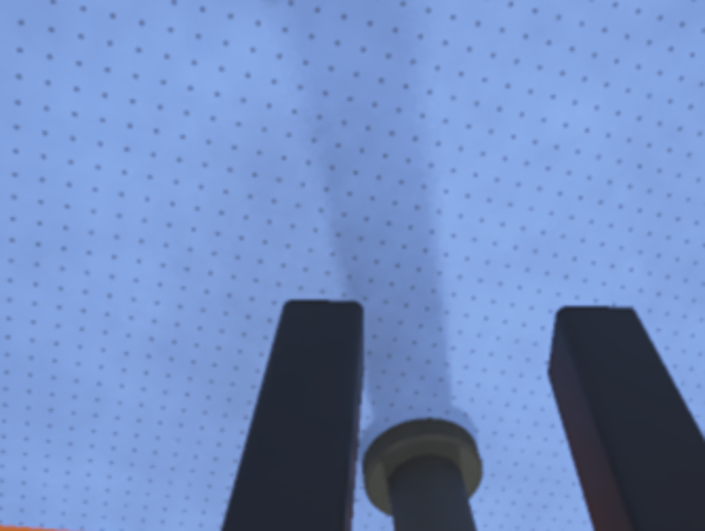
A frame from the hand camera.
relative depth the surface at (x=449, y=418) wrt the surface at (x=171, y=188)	0.11 meters
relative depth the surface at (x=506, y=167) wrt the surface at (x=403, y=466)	-0.09 meters
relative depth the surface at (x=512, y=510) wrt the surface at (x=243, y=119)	0.19 meters
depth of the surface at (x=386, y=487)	0.55 meters
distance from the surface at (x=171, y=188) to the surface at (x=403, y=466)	0.26 meters
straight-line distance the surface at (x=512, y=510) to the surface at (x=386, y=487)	0.13 meters
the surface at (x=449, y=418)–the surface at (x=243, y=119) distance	0.27 meters
